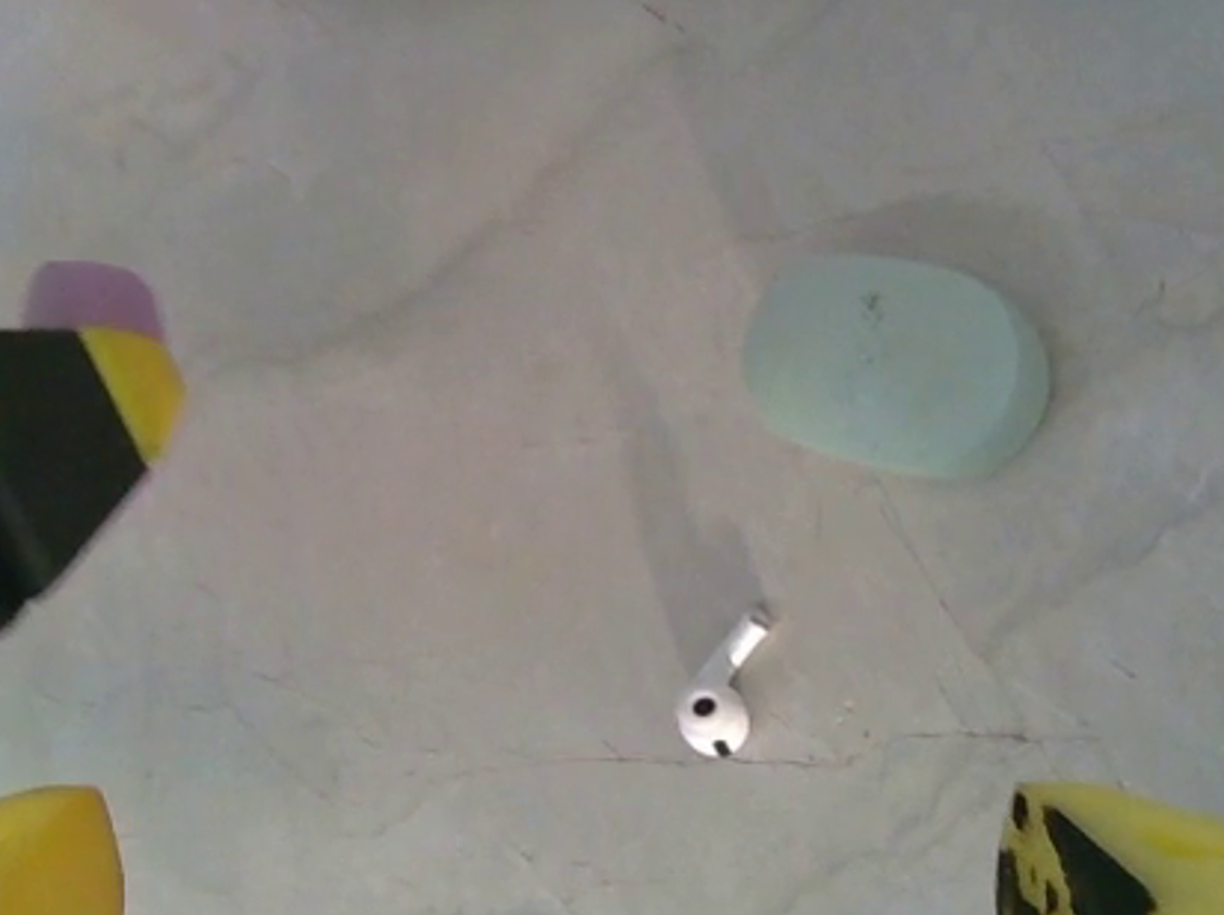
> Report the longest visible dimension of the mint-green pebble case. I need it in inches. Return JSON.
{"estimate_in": 2.4}
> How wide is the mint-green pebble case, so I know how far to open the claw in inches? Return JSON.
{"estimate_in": 1.6}
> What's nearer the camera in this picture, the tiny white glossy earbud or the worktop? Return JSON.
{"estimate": "tiny white glossy earbud"}
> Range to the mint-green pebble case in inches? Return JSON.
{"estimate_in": 8.7}
